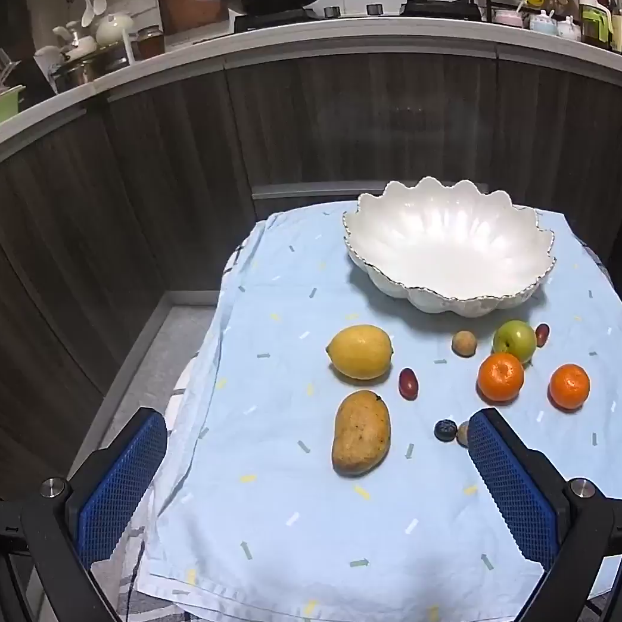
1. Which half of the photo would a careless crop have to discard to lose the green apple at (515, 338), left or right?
right
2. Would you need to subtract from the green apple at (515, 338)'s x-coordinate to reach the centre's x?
yes
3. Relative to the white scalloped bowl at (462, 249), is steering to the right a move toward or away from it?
toward
